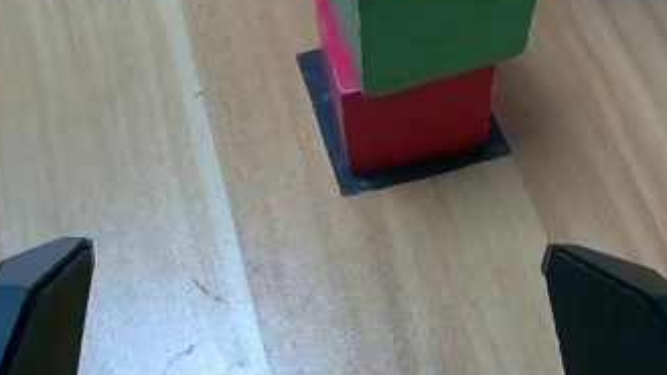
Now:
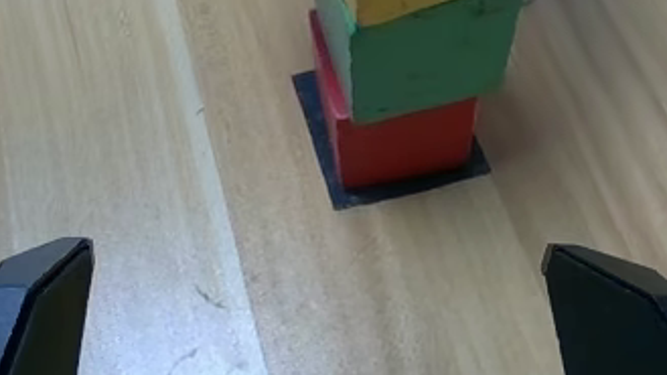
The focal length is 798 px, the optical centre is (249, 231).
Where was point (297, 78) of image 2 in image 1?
[302, 57]
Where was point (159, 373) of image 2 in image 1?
[153, 373]
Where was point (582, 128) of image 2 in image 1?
[610, 105]
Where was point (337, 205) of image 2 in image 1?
[345, 191]
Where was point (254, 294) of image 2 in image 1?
[256, 287]
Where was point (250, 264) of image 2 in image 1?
[251, 255]
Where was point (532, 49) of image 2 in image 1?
[554, 23]
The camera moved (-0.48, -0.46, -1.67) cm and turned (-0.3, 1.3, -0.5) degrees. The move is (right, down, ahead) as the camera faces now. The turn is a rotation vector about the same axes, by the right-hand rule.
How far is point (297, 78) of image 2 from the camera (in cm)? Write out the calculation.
Match in image 1: (302, 57)
Lens distortion: small
Corrected for the turn = (302, 57) rotated by (0.3, -1.3, 0.5) degrees = (285, 53)
Parallax in y = 53 - 78 = -25 px
Pixels from centre = 53 - 231 = -178 px
Depth = (focal length * move down - pixels from centre * move ahead) / parallax = (798 * (-0.46) - (-178) * (-1.67)) / (-25) = (-367.08 - 297.26) / (-25) = -664.34 / (-25) = 26.6 cm
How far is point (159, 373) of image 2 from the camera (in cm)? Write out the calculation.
Match in image 1: (153, 373)
Lens distortion: small
Corrected for the turn = (153, 373) rotated by (0.3, -1.3, 0.5) degrees = (133, 368)
Parallax in x = 133 - 159 = -26 px
Pixels from centre = 133 - 249 = -116 px
Depth = (focal length * move right - pixels from centre * move ahead) / parallax = (798 * (-0.48) - (-116) * (-1.67)) / (-26) = (-383.04 - 193.72) / (-26) = -576.76 / (-26) = 22.2 cm
